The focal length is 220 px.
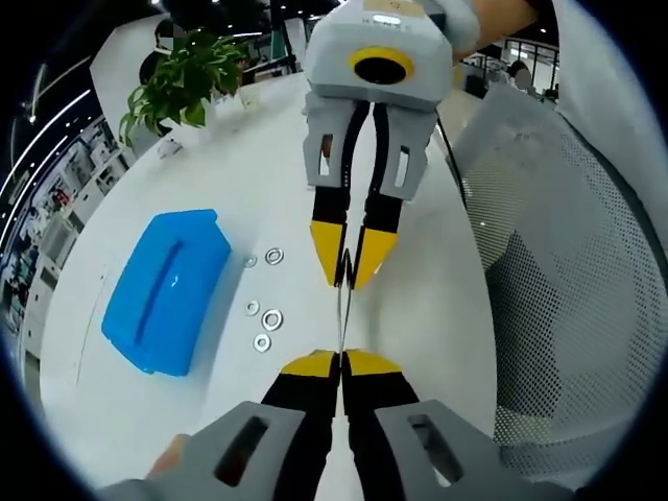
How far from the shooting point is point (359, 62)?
65 millimetres

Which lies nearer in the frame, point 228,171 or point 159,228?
point 159,228

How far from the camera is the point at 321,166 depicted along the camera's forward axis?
13.0cm

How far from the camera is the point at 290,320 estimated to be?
17.5 cm

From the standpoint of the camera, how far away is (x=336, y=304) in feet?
0.590

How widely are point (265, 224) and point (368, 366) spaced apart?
0.204 meters

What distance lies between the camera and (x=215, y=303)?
190 mm

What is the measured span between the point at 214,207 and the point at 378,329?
0.277 m

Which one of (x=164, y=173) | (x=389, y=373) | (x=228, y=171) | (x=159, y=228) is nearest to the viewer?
(x=389, y=373)

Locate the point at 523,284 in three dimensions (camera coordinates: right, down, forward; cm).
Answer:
(19.2, 3.5, 16.5)

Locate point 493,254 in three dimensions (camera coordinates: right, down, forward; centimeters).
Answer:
(18.1, 0.4, 21.0)

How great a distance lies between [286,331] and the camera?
6.66 inches

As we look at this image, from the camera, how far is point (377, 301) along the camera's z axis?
0.582 feet

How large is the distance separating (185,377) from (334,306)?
0.162 meters

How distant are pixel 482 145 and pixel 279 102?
2.183ft

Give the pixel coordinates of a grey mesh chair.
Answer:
(564,261)

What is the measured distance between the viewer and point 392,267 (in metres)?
0.195

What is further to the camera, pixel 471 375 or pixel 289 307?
pixel 289 307
